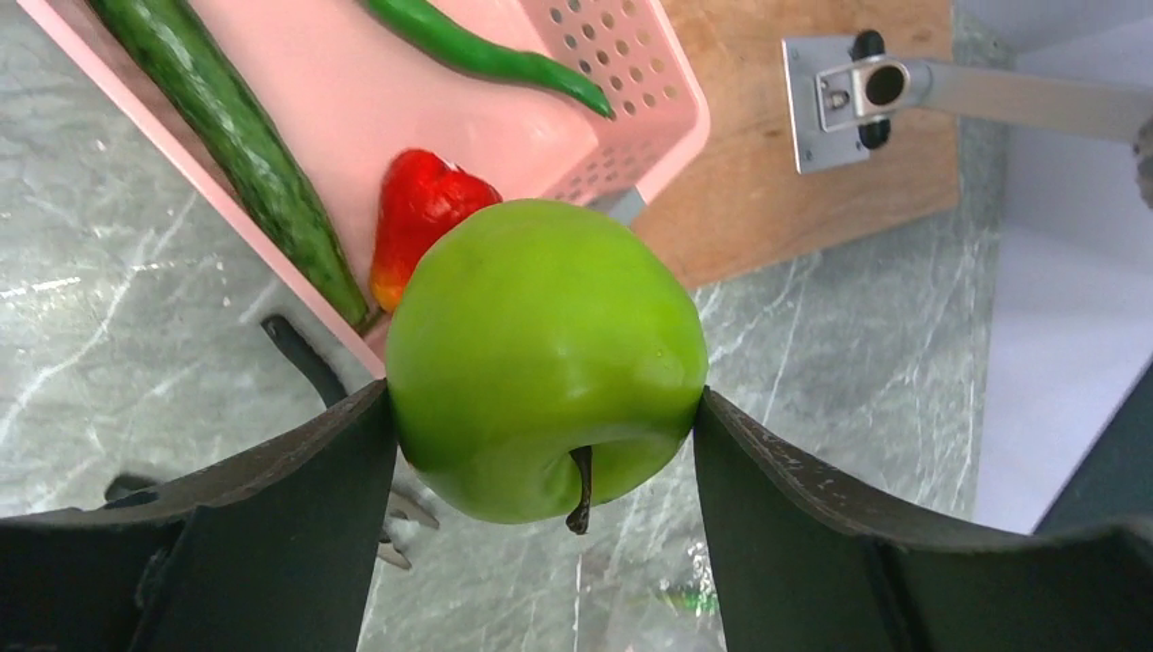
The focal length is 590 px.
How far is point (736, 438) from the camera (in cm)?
10.8
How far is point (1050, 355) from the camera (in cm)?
67.1
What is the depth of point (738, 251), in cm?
42.1
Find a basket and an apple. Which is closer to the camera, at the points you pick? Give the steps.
Basket: pixel (650, 82), depth: about 30.1 cm
Apple: pixel (539, 314), depth: about 11.5 cm
Compare the depths: 11.5 < 30.1
Closer to the camera: apple
